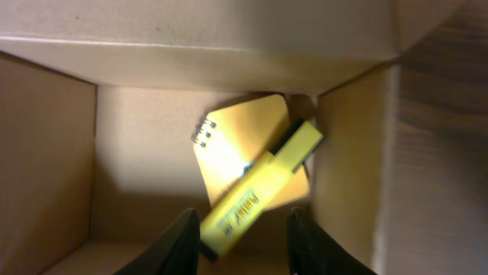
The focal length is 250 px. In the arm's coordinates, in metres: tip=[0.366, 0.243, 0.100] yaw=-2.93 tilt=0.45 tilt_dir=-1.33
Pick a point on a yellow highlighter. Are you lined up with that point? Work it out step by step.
Yellow highlighter: pixel (259, 190)
Where the gripper would land: (243, 190)
Gap right in the picture ≈ 0.010 m
Gap up in the picture ≈ 0.000 m
Picture right, in the arm's axes = (cos(yaw), sin(yaw)) = (cos(-2.93), sin(-2.93)) = (-0.978, -0.210)
Picture up, in the arm's axes = (-sin(yaw), cos(yaw)) = (0.210, -0.978)
Move = gap right × picture right + gap up × picture up = 0.010 × (-0.978, -0.210) + 0.000 × (0.210, -0.978) = (-0.010, -0.002) m
Goal = tip + move = (0.366, 0.243) + (-0.010, -0.002) = (0.356, 0.241) m
Distance to move = √((-0.010)² + (-0.002)²) = 0.010 m
Lined up (within 0.02 m)? 0.010 < 0.02, so yes
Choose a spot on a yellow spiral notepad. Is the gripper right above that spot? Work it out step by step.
Yellow spiral notepad: pixel (237, 137)
Where the gripper would land: (243, 190)
Gap right in the picture ≈ -0.006 m
Gap up in the picture ≈ 0.036 m
Picture right, in the arm's axes = (cos(yaw), sin(yaw)) = (cos(-2.93), sin(-2.93)) = (-0.978, -0.210)
Picture up, in the arm's axes = (-sin(yaw), cos(yaw)) = (0.210, -0.978)
Move = gap right × picture right + gap up × picture up = -0.006 × (-0.978, -0.210) + 0.036 × (0.210, -0.978) = (0.013, -0.034) m
Goal = tip + move = (0.366, 0.243) + (0.013, -0.034) = (0.379, 0.209) m
Distance to move = √(0.013² + (-0.034)²) = 0.036 m
Lined up (within 0.02 m)? 0.036 ≥ 0.02, so no
